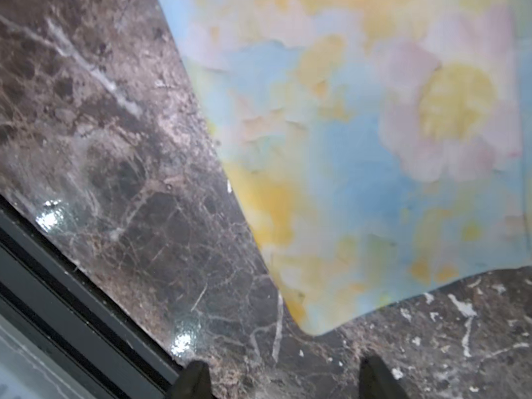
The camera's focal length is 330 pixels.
(1) up/down in my cam frame to face the flowered cloth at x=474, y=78
1: down 2: up
Solution: 2: up
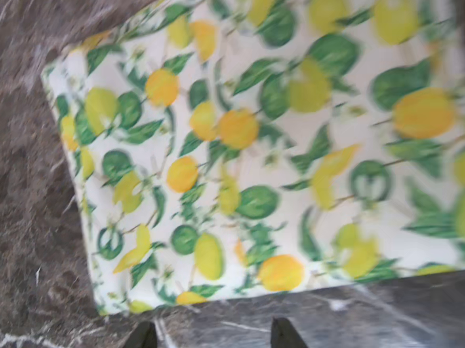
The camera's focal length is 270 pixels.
(2) up/down in my cam frame to face the lemon-print skirt
1: down 2: up
Solution: 2: up
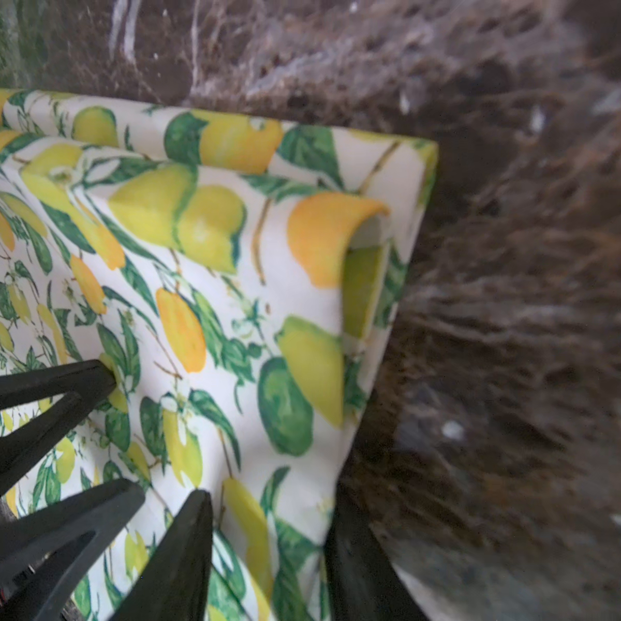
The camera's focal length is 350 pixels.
(3) up/down in my cam frame to face the cloth at x=191, y=247
1: down 2: up
Solution: 2: up
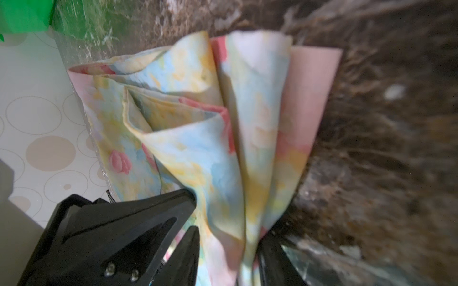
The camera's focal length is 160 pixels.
(4) up/down in my cam frame to face the cloth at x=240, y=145
1: up 2: down
Solution: 1: up
